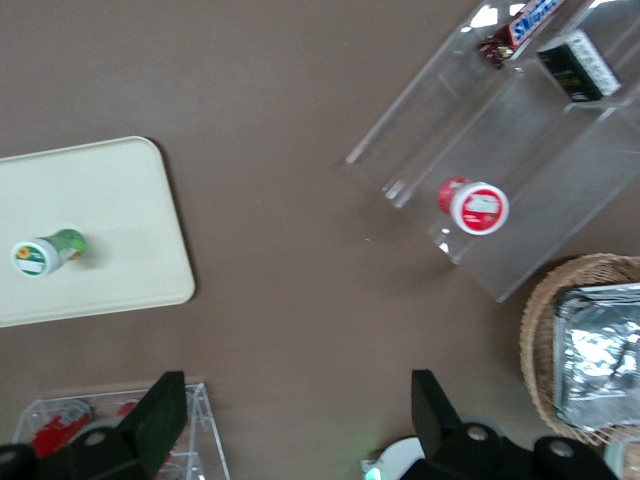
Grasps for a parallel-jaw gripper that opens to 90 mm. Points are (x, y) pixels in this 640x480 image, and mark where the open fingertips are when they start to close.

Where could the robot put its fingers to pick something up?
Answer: [[32, 230], [60, 275]]

